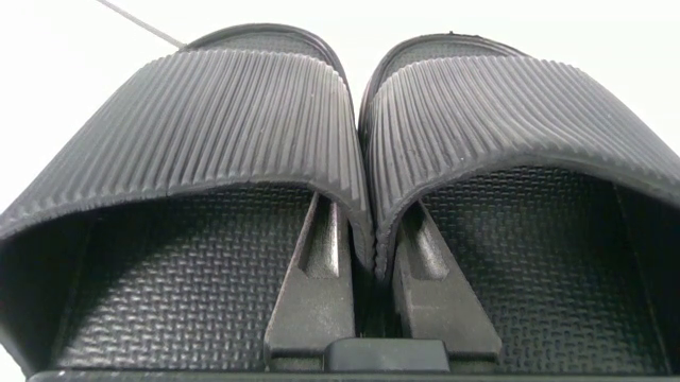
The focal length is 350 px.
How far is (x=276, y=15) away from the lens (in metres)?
0.337

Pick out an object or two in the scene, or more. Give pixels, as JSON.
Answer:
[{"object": "footbeds", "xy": [202, 287]}]

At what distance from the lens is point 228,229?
0.132 metres
